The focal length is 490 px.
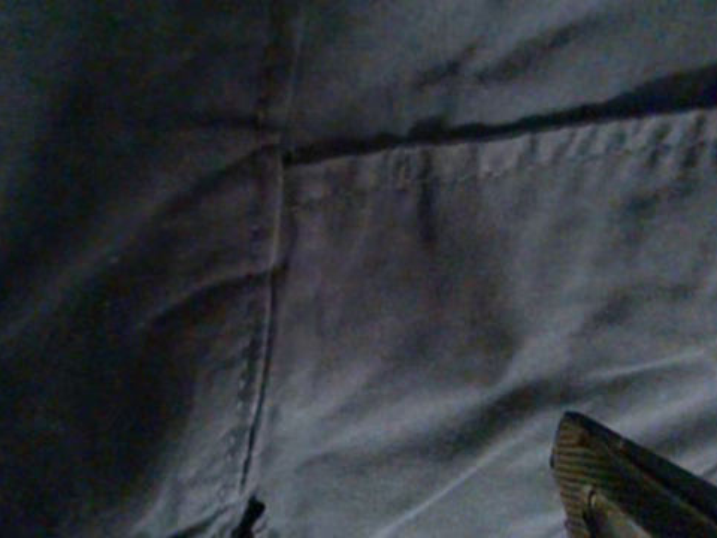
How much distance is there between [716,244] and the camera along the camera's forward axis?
140 millimetres

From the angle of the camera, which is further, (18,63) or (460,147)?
(460,147)

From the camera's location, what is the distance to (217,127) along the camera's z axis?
0.269 feet

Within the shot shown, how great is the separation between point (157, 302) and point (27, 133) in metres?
0.037

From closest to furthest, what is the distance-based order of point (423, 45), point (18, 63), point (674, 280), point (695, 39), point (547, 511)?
point (18, 63) < point (423, 45) < point (695, 39) < point (674, 280) < point (547, 511)

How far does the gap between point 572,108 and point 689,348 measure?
0.097 m

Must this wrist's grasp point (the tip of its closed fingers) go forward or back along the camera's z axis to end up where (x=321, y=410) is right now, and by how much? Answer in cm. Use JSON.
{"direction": "forward", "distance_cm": 2.0}

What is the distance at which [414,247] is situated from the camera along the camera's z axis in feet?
0.353

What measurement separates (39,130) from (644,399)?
0.591 ft

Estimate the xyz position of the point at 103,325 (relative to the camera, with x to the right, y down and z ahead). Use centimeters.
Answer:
(-4.9, 1.1, 9.0)

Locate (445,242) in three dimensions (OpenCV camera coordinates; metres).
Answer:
(0.019, -0.006, 0.110)

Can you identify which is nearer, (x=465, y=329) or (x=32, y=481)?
(x=32, y=481)

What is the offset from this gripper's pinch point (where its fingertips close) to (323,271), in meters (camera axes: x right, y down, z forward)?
(0.000, -0.033, 0.009)

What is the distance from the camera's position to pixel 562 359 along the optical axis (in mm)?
138

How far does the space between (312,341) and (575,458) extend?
0.056 meters

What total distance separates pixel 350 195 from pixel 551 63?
0.048 metres

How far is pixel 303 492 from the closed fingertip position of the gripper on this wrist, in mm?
44

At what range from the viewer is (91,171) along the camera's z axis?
78 millimetres

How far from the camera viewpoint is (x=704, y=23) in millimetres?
109

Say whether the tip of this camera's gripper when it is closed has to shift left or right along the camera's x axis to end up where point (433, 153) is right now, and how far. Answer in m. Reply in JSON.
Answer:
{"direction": "right", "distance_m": 0.023}

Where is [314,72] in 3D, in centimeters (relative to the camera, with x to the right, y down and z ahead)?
(-0.8, -3.4, 8.4)

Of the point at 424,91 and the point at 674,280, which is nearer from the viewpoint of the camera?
the point at 424,91

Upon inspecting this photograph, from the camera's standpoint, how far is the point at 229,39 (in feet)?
0.252

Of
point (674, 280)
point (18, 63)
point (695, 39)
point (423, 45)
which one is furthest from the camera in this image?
point (674, 280)

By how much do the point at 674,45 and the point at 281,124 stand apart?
8.7cm

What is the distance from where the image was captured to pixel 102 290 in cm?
8.7

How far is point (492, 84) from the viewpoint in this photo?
0.097 m
